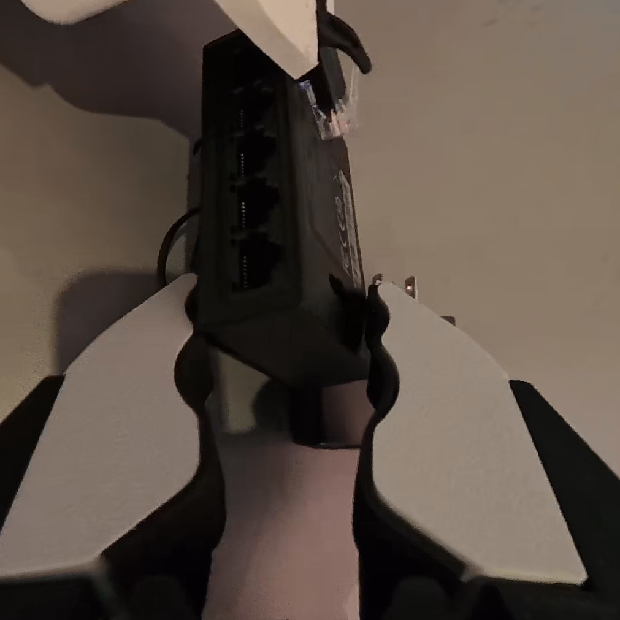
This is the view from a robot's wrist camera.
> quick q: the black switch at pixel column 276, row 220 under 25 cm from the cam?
yes
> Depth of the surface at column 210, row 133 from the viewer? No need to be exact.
12 cm
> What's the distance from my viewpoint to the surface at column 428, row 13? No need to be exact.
23 cm
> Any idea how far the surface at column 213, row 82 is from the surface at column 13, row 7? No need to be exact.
9 cm
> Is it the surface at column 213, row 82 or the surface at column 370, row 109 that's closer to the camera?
the surface at column 213, row 82
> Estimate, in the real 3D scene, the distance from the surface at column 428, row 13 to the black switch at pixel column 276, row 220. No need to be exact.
18 cm
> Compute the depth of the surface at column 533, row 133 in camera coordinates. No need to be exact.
24 cm
